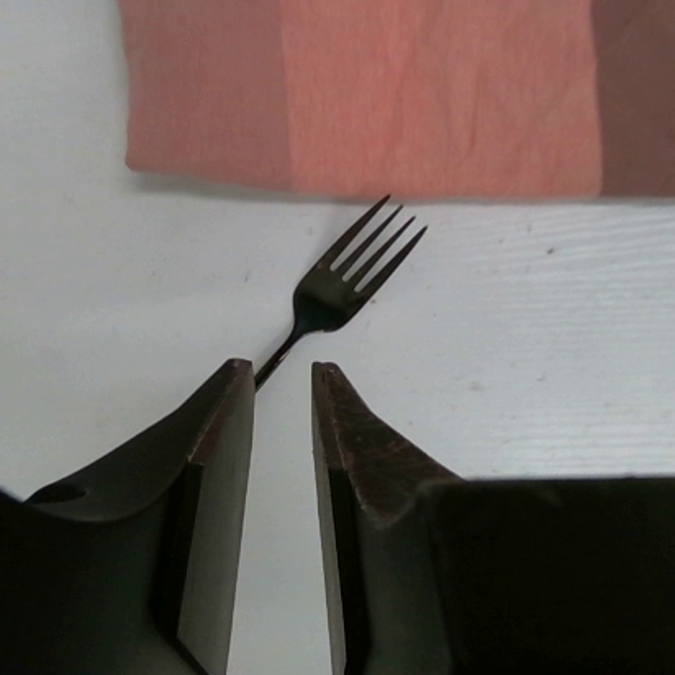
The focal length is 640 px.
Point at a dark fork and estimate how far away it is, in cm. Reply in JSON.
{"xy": [328, 295], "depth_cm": 23.7}
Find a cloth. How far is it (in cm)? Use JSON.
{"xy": [507, 49], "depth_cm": 21.1}
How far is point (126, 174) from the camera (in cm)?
24.2
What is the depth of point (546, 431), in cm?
23.7
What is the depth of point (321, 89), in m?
0.219
